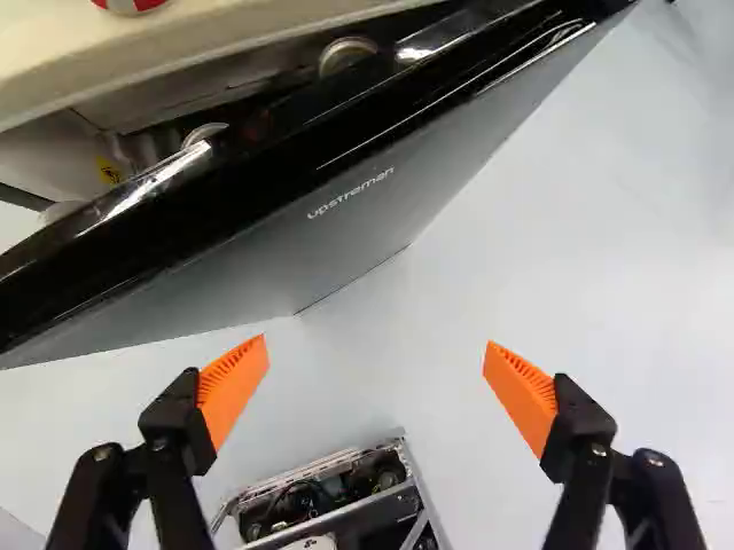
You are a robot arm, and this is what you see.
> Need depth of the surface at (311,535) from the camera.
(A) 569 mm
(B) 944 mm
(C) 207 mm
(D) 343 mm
A
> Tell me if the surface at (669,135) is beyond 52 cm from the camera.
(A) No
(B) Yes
B
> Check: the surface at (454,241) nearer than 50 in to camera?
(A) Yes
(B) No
A
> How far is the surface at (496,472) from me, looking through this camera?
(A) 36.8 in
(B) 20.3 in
A
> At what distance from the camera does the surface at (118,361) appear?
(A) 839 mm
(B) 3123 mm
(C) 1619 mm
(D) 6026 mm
A
